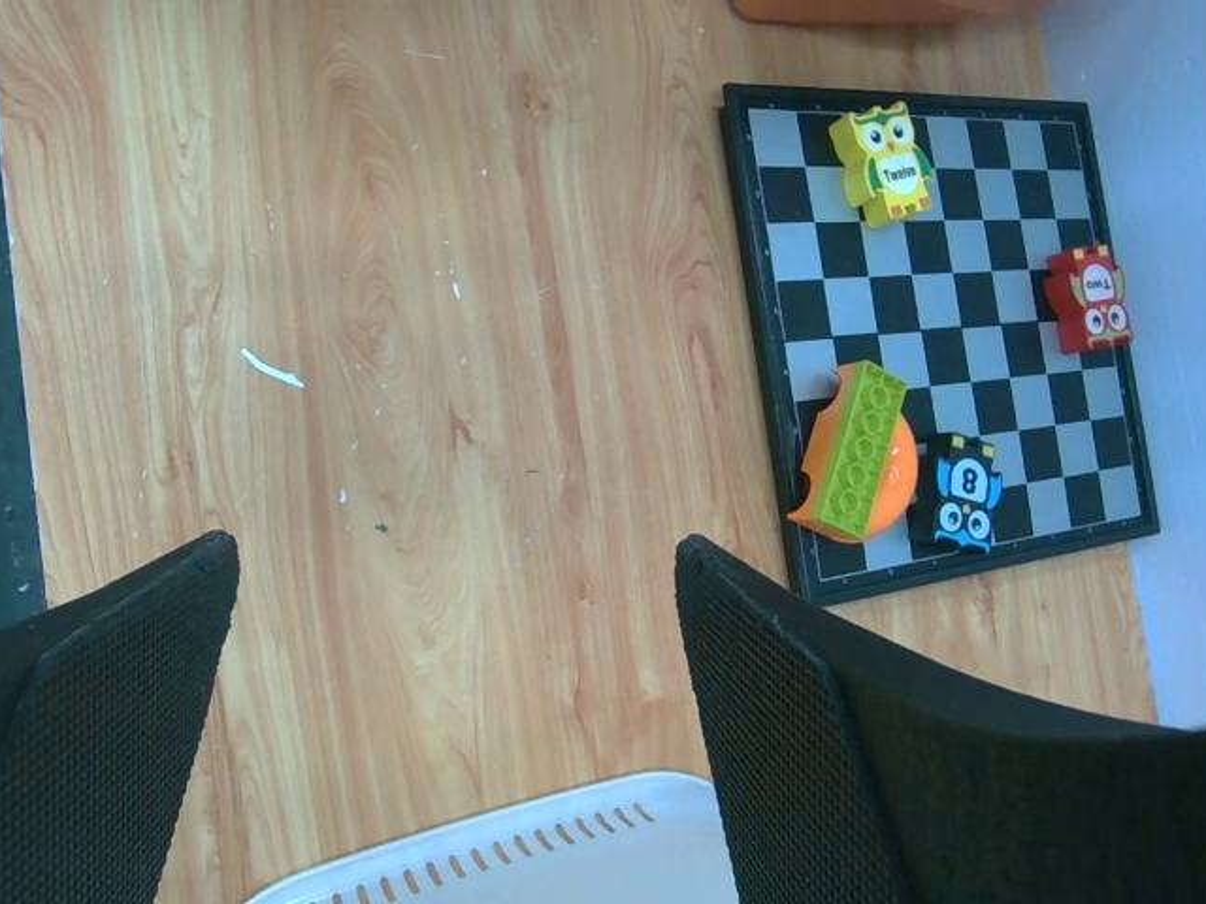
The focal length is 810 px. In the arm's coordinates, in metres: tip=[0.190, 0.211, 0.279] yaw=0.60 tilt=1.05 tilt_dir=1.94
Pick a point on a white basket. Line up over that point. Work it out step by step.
White basket: at (619, 839)
Spot straight below the gripper: (281, 557)
Gap right in the picture: about 0.172 m
Gap up in the picture: about -0.145 m
Picture right, in the arm's axes = (cos(yaw), sin(yaw)) = (cos(0.60), sin(0.60)) = (0.825, 0.565)
Picture up, in the arm's axes = (-sin(yaw), cos(yaw)) = (-0.565, 0.825)
Move = gap right * picture right + gap up * picture up = 0.172 * (0.825, 0.565) + (-0.145) * (-0.565, 0.825) = (0.224, -0.022) m
New position = tip + move = (0.190, 0.211) + (0.224, -0.022) = (0.414, 0.189) m
Distance to move = sqrt(0.224^2 + (-0.022)^2) = 0.225 m
Already lined up (within 0.02 m)? 0.225 >= 0.02, so no
